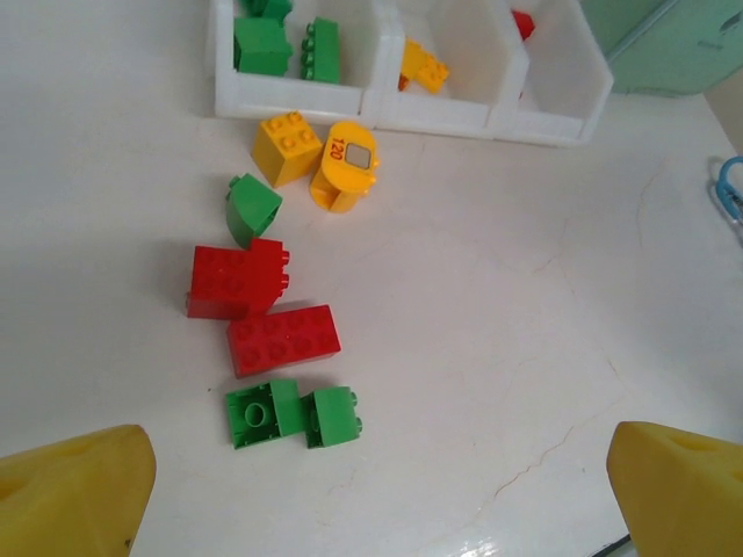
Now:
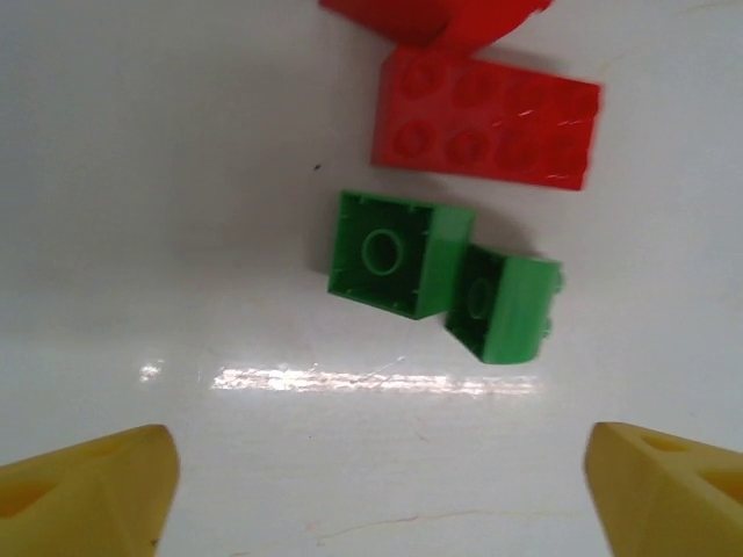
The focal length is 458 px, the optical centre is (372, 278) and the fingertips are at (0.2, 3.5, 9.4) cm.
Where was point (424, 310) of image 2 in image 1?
[284, 431]
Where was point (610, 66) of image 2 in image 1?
[334, 293]
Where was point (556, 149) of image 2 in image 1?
[320, 337]
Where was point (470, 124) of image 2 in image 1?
[275, 341]
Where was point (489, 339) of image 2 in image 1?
[322, 436]
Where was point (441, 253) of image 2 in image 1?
[284, 402]
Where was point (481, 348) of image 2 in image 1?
[322, 442]
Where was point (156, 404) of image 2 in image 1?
out of view
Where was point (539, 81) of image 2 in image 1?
[299, 313]
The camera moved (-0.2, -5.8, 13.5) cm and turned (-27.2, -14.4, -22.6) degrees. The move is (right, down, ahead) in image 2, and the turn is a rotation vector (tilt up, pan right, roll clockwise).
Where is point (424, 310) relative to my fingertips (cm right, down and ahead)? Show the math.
In image 1: (284, 431)
Lens distortion: small
Corrected for the turn = (284, 431) rotated by (27.2, 14.4, 22.6) degrees = (393, 190)
Shift in y = 190 − 310 = -120 px
Pixels from centre = 190 − 278 = -88 px
Depth = (focal length × move down − pixels from centre × move ahead) ÷ shift = (458 × (-5.8) − (-88) × 13.5) ÷ (-120) = (-2656.4 − (-1188)) ÷ (-120) = -1468.4 ÷ (-120) = 12.2 cm
Right of the camera = (x − centre x) × depth ÷ focal length = (424 − 372) × 12.2 ÷ 458 = 1.4 cm
Down from the camera = (y − centre y) × depth ÷ focal length = (310 − 278) × 12.2 ÷ 458 = 0.9 cm
Offset = (right, down, depth) − fingertips = (1.4, 0.9, 12.2) − (0.2, 3.5, 9.4) = (1.2, -2.6, 2.8) cm
Would the fingertips close on that exact spot? no
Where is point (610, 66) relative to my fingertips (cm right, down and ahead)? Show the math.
In image 1: (334, 293)
Lens distortion: small
Corrected for the turn = (334, 293) rotated by (27.2, 14.4, 22.6) degrees = (495, 71)
Shift in x = 495 − 610 = -115 px
Pixels from centre = 495 − 372 = 123 px
Depth = (focal length × move right − pixels from centre × move ahead) ÷ shift = (458 × (-0.2) − 123 × 13.5) ÷ (-115) = (-91.6 − 1660.5) ÷ (-115) = -1752.1 ÷ (-115) = 15.2 cm
Right of the camera = (x − centre x) × depth ÷ focal length = (610 − 372) × 15.2 ÷ 458 = 7.9 cm
Down from the camera = (y − centre y) × depth ÷ focal length = (66 − 278) × 15.2 ÷ 458 = -7.0 cm
Offset = (right, down, depth) − fingertips = (7.9, -7.0, 15.2) − (0.2, 3.5, 9.4) = (7.7, -10.5, 5.8) cm
Would the fingertips close on that exact spot? no
